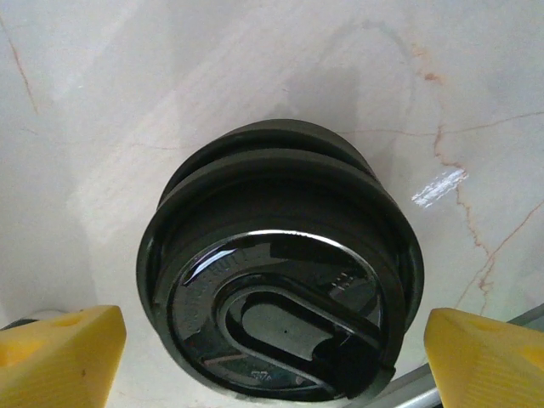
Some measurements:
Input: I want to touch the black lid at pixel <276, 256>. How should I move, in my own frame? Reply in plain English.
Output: Travel 0.0 centimeters to the right, 2.2 centimeters up and 0.1 centimeters forward.
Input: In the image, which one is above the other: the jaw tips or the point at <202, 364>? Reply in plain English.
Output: The jaw tips appear above the point at <202, 364> in the image.
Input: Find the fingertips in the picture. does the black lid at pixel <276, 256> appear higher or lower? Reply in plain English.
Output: In the picture, the black lid at pixel <276, 256> appears higher than the fingertips.
